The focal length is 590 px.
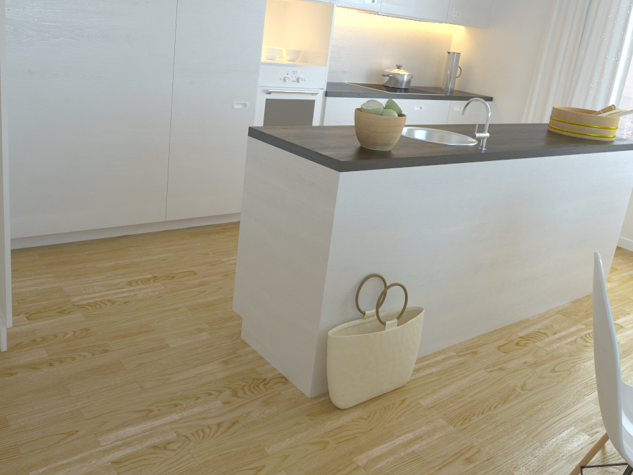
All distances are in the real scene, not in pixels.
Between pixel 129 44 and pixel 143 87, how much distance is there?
253 mm

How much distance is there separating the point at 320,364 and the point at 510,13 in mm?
4142

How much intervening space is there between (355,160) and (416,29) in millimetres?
3736

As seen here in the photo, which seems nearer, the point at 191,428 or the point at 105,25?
the point at 191,428

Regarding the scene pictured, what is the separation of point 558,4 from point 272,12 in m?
2.37

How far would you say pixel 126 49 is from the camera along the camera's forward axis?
3210 millimetres

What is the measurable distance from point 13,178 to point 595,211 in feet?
10.5

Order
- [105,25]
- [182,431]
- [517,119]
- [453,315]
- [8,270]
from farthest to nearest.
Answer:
[517,119], [105,25], [453,315], [8,270], [182,431]

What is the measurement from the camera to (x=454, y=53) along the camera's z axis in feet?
17.8

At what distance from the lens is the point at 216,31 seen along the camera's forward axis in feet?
11.5

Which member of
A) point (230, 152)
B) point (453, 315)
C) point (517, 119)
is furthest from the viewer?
point (517, 119)

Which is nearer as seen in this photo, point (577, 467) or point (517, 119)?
point (577, 467)

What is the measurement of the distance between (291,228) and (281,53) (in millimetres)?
2619

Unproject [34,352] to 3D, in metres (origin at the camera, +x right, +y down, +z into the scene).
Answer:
(-1.14, 0.46, 2.41)

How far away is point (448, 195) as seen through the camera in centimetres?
249

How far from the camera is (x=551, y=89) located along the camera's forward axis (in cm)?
488

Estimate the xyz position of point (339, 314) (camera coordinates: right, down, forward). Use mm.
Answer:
(88, 295, 2305)

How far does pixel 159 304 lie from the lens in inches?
115

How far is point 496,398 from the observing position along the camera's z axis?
253cm

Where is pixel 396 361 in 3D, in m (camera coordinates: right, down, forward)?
(0.32, 0.49, 2.39)

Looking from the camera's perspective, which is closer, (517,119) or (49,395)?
(49,395)

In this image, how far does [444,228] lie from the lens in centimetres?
254

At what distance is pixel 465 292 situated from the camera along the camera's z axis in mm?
2814
